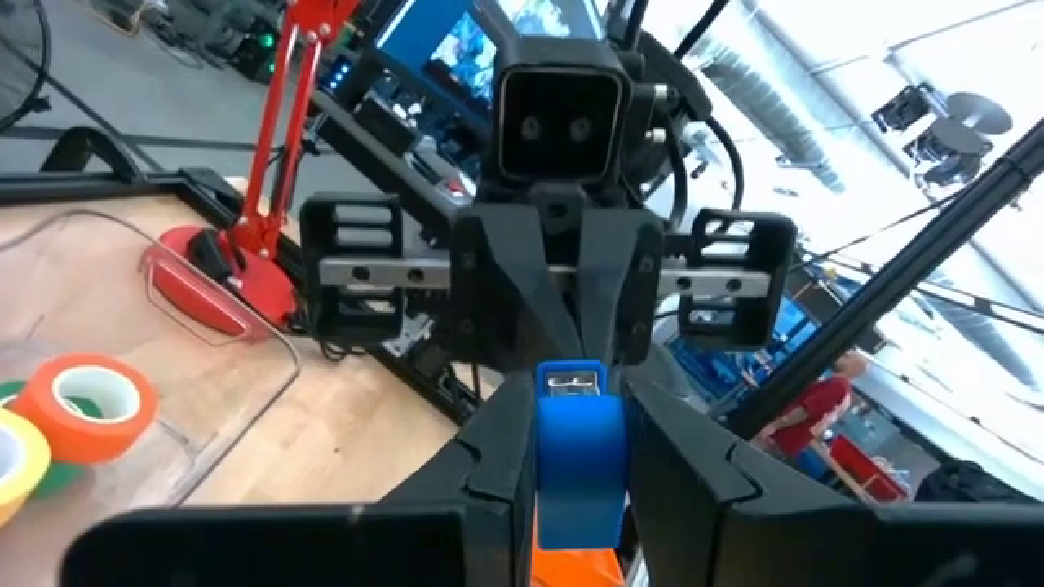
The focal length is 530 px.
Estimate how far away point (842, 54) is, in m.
3.368
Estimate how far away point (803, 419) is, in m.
4.261
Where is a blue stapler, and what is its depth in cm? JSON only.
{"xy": [578, 449], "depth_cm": 9.5}
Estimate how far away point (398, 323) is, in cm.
21.3
